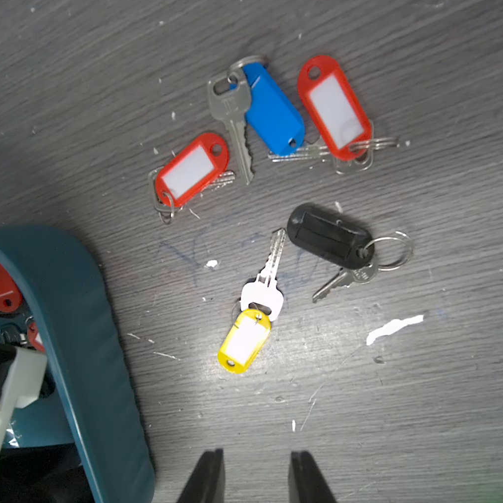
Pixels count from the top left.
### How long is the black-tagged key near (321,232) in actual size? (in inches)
1.9 in

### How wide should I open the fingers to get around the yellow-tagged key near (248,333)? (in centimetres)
2.3 cm

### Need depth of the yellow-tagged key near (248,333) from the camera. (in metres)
0.209 m

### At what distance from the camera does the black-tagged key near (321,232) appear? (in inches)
7.2 in

